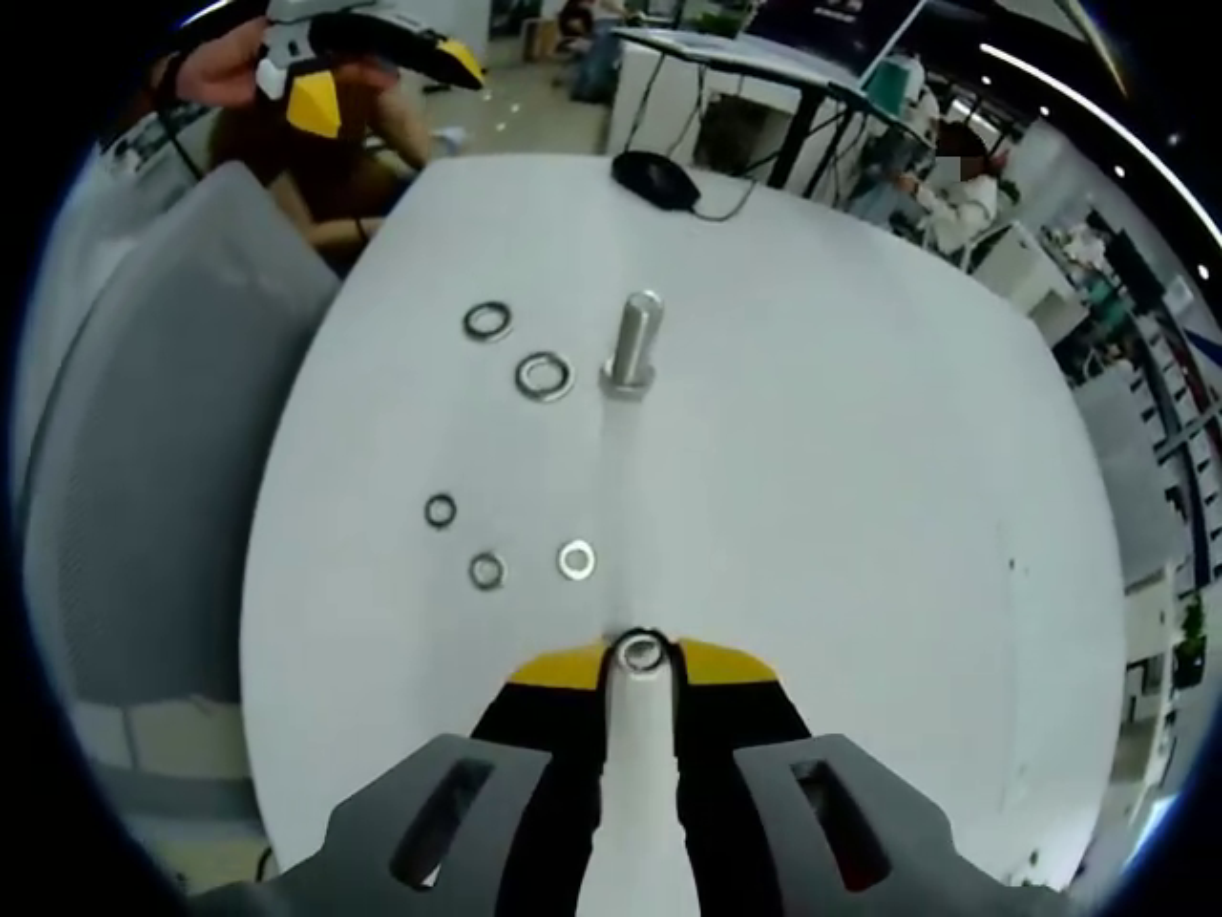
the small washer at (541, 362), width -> approximately 3.5 cm
